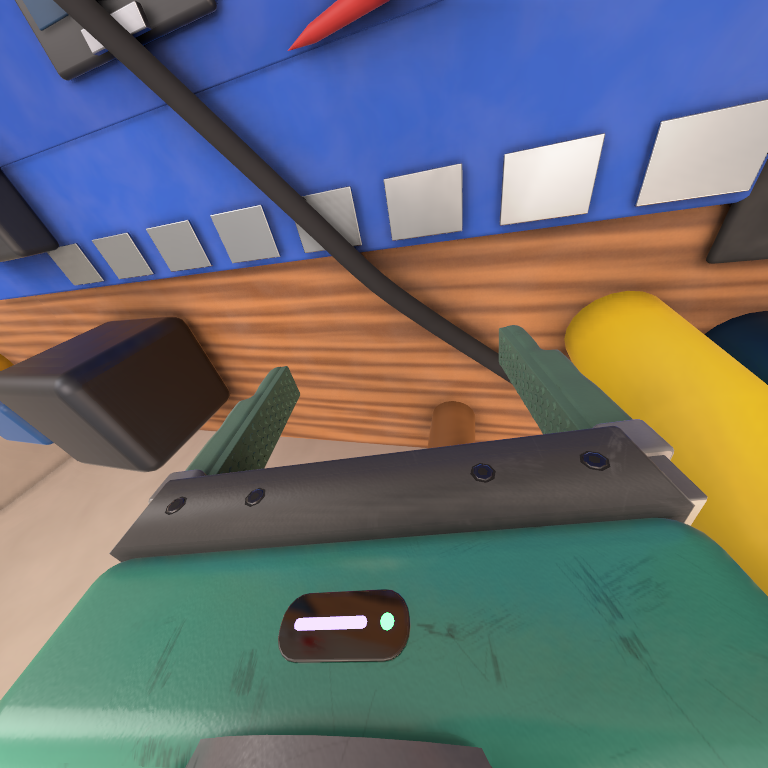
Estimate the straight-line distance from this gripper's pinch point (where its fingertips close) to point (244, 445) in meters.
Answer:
0.080

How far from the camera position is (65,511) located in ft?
4.087

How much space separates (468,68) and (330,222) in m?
0.137

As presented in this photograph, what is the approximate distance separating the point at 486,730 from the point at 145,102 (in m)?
0.393

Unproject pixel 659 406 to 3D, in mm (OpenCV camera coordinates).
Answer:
(153, 12, 157)

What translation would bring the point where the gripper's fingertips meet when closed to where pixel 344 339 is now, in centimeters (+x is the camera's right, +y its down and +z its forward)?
(-5.2, -4.4, 19.6)

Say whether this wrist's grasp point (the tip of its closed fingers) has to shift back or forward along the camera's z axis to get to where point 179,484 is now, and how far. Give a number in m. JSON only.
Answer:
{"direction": "back", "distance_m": 0.079}

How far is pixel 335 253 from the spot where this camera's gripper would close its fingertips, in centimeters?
14.9

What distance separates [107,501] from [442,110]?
1.785m

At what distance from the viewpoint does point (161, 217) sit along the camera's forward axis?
0.294 m

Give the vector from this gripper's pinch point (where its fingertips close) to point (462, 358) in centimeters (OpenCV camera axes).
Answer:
(8.6, -1.8, 17.3)

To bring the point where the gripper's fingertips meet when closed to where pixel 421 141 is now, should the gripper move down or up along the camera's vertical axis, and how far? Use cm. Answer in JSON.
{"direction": "up", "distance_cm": 16.6}

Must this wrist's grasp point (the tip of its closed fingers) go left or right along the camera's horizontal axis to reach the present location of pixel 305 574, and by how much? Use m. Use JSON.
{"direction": "left", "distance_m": 0.017}

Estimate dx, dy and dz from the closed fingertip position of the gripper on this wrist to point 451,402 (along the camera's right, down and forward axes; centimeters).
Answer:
(8.3, 3.5, 21.3)

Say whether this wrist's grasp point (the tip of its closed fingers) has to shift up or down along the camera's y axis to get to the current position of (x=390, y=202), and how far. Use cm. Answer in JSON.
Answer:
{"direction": "up", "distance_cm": 13.7}

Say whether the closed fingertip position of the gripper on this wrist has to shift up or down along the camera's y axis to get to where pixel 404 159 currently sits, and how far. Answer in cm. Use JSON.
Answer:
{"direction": "up", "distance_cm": 16.0}

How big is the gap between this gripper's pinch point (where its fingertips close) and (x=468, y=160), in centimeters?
17.3

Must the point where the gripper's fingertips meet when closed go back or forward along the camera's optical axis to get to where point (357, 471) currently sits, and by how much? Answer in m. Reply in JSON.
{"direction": "back", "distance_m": 0.088}

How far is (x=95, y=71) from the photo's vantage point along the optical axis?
0.747 feet

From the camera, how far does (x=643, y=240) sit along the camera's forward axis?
222 mm
